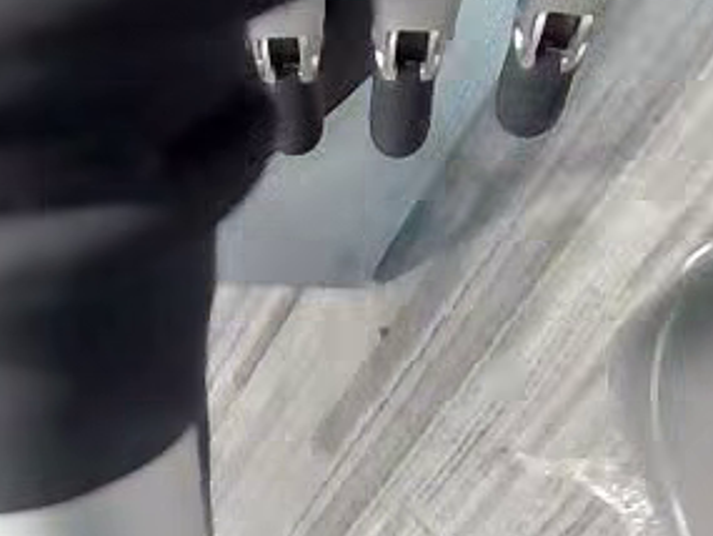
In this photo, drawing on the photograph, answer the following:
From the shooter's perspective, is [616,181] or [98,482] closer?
[98,482]

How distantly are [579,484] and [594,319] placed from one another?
126 millimetres

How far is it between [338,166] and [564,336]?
0.228 metres

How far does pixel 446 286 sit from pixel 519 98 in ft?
1.559

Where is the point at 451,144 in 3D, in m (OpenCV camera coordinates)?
(0.075, -0.099, 0.600)

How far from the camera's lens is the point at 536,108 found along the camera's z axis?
16.8cm

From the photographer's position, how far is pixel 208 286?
0.062 m

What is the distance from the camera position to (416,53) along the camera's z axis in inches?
6.07

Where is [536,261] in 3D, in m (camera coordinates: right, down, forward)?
(0.141, -0.005, 0.597)

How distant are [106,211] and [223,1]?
0.017 meters

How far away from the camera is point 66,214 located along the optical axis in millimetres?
49

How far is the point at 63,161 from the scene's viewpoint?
0.048 meters

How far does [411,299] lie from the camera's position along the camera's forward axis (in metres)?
0.655

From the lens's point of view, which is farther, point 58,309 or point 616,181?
point 616,181

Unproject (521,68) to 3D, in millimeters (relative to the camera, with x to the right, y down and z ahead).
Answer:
(35, -42, 158)

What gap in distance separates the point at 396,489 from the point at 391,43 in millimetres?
567

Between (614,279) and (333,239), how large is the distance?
210mm

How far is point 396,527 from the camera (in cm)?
66.7

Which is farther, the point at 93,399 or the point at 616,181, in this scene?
the point at 616,181

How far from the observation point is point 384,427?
671 mm

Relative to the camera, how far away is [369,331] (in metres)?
0.677
